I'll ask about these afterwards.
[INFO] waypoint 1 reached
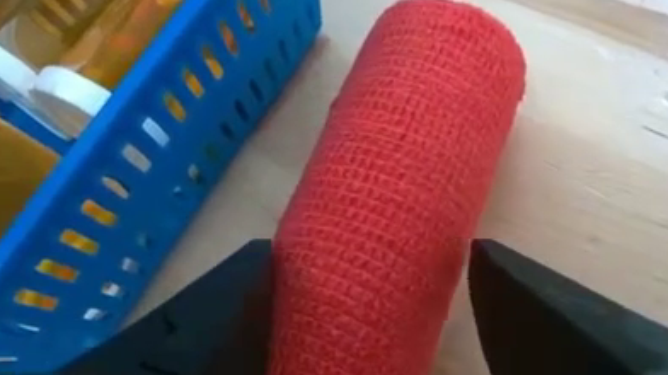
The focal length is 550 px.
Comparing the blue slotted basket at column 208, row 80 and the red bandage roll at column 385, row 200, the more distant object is the blue slotted basket.
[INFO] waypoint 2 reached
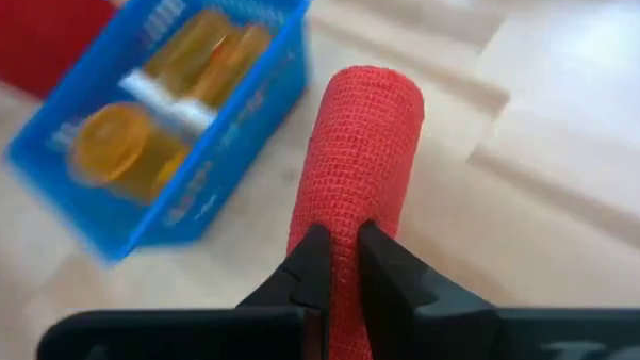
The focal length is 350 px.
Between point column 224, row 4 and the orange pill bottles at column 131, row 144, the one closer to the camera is the orange pill bottles at column 131, row 144.
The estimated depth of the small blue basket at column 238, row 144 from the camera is 177 millimetres.
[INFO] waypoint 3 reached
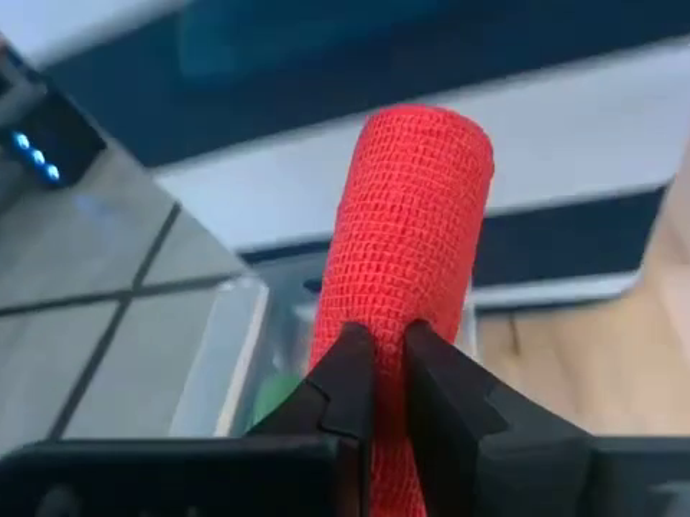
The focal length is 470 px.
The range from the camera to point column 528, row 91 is 171 millimetres.
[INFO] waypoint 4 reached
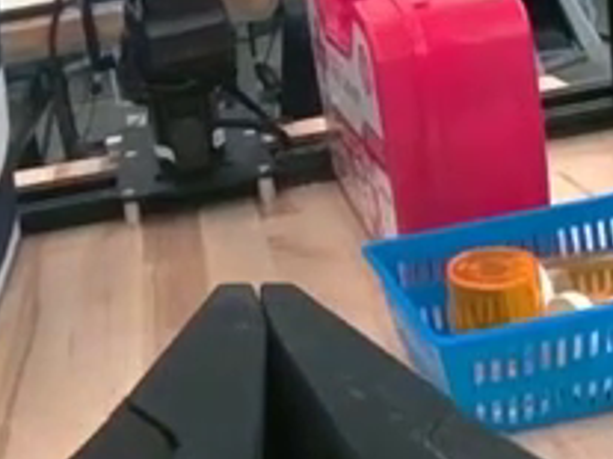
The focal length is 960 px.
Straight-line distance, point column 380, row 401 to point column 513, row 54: 449 millimetres.
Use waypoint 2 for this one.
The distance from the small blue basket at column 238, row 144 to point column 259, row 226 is 46 millimetres.
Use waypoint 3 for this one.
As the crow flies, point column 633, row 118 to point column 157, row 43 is 182 millimetres.
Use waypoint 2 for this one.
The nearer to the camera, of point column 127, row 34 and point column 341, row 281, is point column 341, row 281.
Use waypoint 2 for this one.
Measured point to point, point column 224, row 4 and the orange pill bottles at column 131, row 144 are 103 millimetres apart.
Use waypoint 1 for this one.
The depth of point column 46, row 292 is 116 millimetres.
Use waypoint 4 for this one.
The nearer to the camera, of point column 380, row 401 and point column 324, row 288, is point column 380, row 401.
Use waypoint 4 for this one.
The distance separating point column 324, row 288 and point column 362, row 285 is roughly 23 millimetres.
